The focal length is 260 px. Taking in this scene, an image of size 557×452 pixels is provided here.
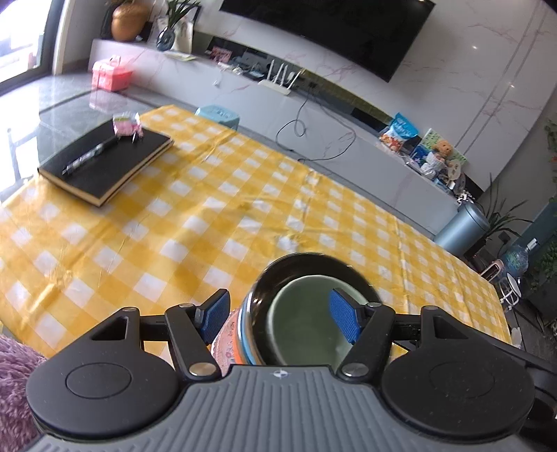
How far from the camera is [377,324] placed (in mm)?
83

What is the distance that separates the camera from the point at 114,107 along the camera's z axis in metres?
1.199

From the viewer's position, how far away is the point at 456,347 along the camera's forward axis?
0.060m

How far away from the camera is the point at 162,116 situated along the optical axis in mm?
493

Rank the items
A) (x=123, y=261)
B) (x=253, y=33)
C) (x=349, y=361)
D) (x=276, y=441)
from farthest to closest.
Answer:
1. (x=253, y=33)
2. (x=123, y=261)
3. (x=349, y=361)
4. (x=276, y=441)

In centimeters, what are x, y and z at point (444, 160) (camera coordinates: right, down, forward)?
(112.4, -48.6, 146.2)

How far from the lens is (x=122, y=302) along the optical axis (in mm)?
221

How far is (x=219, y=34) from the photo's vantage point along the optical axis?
1.381 meters

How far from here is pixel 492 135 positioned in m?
1.308

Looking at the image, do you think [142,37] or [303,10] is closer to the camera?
[303,10]

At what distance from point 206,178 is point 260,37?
152.2 cm

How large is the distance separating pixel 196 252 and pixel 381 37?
5.205 feet

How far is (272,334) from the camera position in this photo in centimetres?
16.3

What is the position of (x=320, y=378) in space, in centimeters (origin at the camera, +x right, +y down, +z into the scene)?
(1.0, 3.6, 5.7)

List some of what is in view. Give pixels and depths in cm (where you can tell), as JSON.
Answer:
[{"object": "pale green bowl", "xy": [303, 337]}, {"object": "black notebook", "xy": [108, 163], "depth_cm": 30.5}, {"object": "purple fuzzy fabric", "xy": [14, 376]}, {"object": "blue stool", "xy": [218, 116]}, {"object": "floral plate", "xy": [223, 346]}, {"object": "steel bowl", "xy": [272, 289], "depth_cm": 18.5}]

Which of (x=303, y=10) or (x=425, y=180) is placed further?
(x=425, y=180)

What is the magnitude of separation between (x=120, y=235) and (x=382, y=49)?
1.612 meters

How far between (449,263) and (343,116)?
4.135 ft
